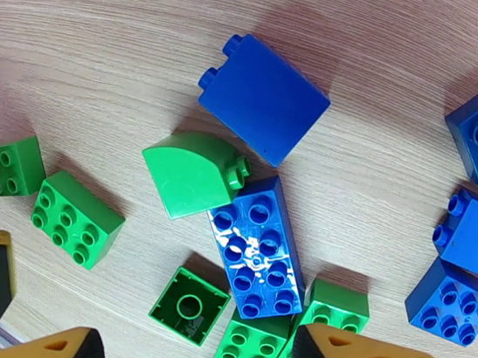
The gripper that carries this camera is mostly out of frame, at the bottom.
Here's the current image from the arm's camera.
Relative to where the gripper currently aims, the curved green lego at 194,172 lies 0.1 cm left and 1.6 cm up.
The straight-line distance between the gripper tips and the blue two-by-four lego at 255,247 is 7.3 cm.
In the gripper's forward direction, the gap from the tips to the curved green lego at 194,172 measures 6.9 cm.
